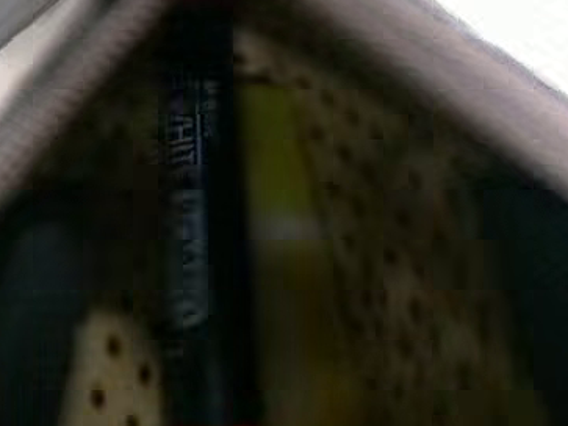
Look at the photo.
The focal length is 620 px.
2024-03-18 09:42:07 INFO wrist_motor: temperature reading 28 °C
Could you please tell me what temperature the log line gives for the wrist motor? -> The log gives a wrist motor temperature of 28 °C.
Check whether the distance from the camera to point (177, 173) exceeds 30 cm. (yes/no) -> no
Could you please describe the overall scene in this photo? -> The photo is a dim, blurry close-up that seems to look into an open pouch or bag with a spotted lining. A dark, slender item with pale lettering stands near a yellowish item inside. Brownish edges slope down on both sides, with brighter areas beyond them at the top corners.
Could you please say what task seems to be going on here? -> Possibly reaching into a pouch or bag.
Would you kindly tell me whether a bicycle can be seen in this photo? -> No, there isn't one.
